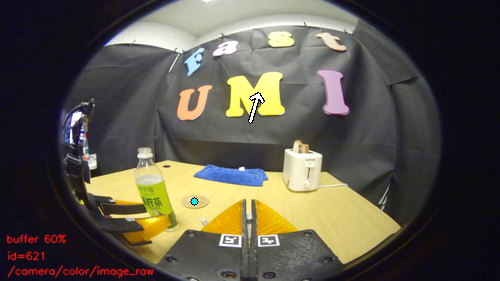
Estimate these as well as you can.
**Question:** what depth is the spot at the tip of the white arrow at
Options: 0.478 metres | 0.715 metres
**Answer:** 0.715 metres

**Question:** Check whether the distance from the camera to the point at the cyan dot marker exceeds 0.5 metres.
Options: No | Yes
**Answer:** No

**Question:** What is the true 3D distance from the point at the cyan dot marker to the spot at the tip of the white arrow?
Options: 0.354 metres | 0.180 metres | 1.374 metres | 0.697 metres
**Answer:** 0.697 metres

